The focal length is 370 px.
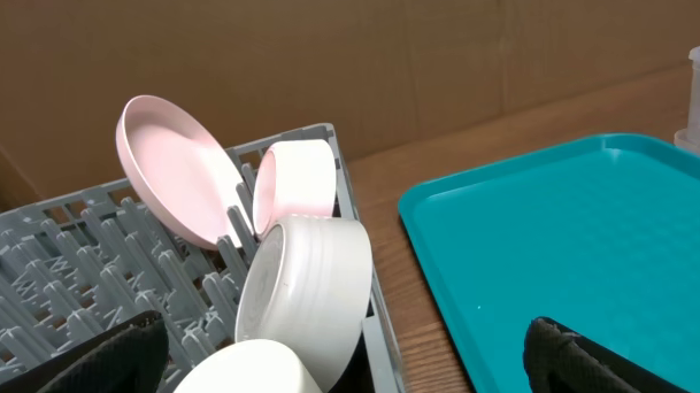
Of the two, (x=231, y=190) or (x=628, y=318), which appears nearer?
(x=628, y=318)

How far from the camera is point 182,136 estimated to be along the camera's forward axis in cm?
43.6

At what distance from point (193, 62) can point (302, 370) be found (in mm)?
502

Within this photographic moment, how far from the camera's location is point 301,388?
0.143 metres

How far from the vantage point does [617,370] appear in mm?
66

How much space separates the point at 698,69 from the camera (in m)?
0.377

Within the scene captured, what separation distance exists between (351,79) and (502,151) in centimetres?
24.4

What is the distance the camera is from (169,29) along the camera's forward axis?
1.657 feet

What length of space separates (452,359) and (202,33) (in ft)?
1.648

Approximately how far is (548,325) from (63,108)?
0.674 m

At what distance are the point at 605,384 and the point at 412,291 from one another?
275 mm

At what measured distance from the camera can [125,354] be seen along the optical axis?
0.254 feet

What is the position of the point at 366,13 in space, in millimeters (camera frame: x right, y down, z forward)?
(23, -257, 525)

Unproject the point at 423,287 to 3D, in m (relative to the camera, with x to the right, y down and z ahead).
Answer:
(0.066, 0.082, 0.336)

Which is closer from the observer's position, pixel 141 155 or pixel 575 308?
pixel 575 308

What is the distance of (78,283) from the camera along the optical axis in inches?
17.71

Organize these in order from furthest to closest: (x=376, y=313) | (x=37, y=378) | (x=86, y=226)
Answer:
(x=86, y=226) > (x=376, y=313) > (x=37, y=378)

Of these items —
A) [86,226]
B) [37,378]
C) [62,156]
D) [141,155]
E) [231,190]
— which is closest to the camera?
[37,378]

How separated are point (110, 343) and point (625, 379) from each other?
0.096 m

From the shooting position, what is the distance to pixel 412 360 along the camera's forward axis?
27.6 centimetres

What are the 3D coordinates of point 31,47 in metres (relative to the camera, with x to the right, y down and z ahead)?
(-0.432, -0.202, 0.502)

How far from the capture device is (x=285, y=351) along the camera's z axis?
0.513 feet

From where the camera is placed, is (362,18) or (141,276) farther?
(362,18)
